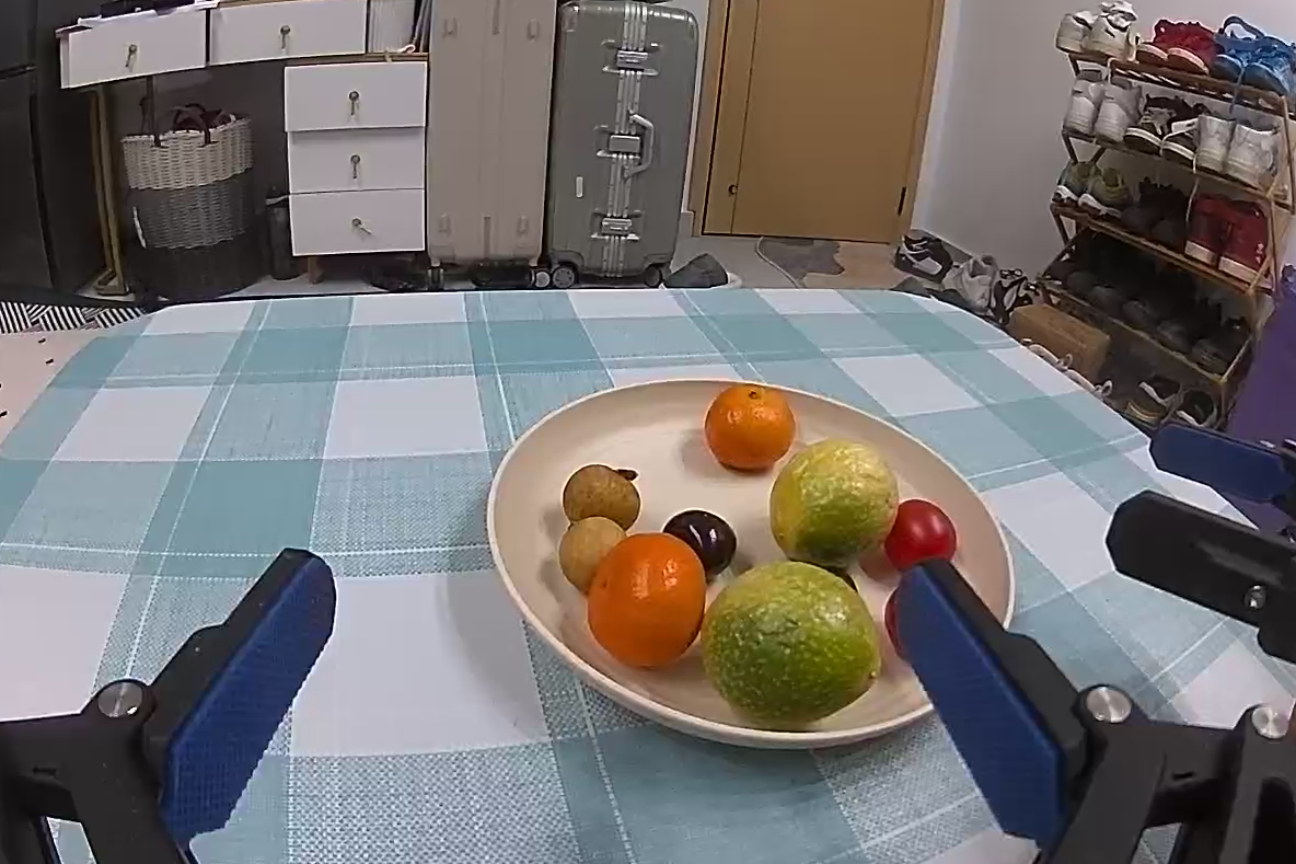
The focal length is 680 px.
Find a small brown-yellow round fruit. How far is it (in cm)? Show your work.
Position in the image: (591, 537)
Edges: (565, 576), (606, 519)
Apparent size = √((606 − 565)² + (576 − 519)²) = 70 px
Physical size ≈ 2.4 cm
Distance = focal length × physical size ÷ apparent size = 680 × 2.4 ÷ 70 = 23.3 cm
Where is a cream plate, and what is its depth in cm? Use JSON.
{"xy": [646, 428], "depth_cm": 31.2}
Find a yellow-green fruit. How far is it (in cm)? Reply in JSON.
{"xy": [835, 497], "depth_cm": 22.1}
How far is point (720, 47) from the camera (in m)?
2.028
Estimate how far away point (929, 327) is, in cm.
49.6
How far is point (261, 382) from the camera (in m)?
0.337
